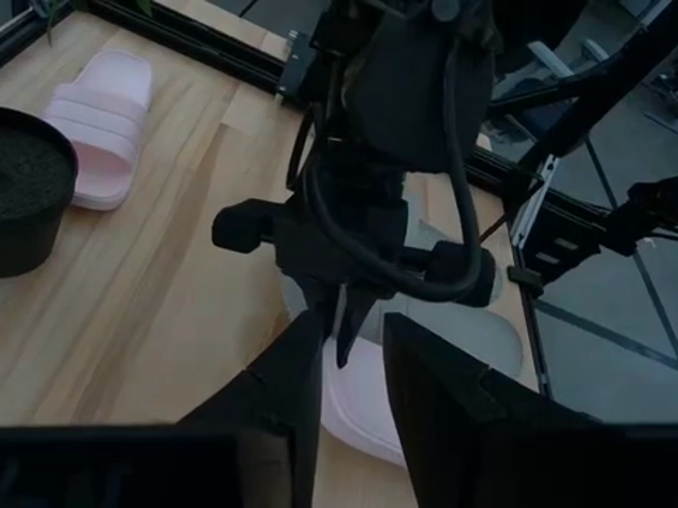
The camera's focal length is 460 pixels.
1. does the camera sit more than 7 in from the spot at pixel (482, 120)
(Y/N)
Y
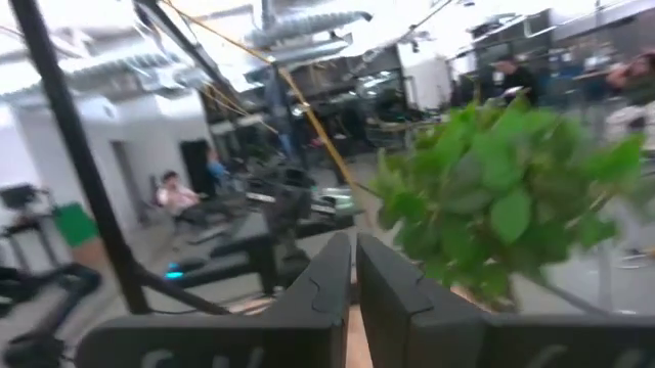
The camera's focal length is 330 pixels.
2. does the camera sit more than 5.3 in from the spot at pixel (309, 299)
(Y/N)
N
